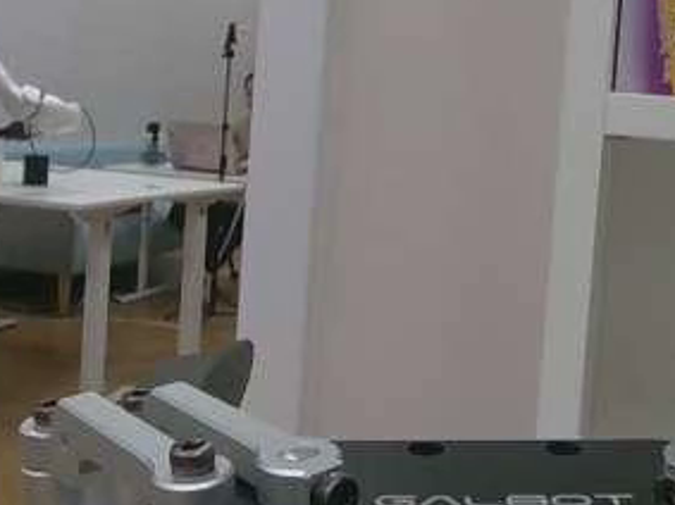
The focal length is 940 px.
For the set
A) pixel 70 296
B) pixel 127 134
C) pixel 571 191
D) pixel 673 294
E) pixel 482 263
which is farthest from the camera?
pixel 127 134

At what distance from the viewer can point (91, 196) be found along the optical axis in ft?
9.954

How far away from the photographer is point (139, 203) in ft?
10.067

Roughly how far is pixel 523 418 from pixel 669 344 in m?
0.115

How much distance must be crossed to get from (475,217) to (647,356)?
146 millimetres

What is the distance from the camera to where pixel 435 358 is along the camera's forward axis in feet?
2.181

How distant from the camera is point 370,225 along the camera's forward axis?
667mm

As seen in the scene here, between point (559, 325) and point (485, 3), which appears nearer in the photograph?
point (559, 325)

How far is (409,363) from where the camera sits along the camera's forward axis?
0.672 metres

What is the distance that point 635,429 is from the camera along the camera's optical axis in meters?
0.620

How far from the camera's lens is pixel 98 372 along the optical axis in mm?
2991

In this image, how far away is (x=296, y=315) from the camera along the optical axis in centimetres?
68.0

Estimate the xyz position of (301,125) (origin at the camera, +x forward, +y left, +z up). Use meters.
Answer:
(0.661, 0.025, 0.091)

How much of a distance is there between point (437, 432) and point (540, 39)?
0.947 ft

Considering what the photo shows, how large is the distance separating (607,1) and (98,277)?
2684mm

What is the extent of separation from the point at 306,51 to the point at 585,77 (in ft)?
1.026

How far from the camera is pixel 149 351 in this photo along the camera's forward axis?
368.7cm

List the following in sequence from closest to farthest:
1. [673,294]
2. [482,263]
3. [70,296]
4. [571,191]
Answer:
1. [571,191]
2. [673,294]
3. [482,263]
4. [70,296]

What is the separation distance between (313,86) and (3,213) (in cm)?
379.5

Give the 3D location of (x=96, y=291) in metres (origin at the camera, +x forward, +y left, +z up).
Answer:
(2.933, 0.724, -0.110)

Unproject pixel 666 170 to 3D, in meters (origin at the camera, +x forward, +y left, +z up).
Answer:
(0.588, -0.213, 0.053)

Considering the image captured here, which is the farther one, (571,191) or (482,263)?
(482,263)

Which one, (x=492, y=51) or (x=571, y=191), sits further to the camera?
(x=492, y=51)
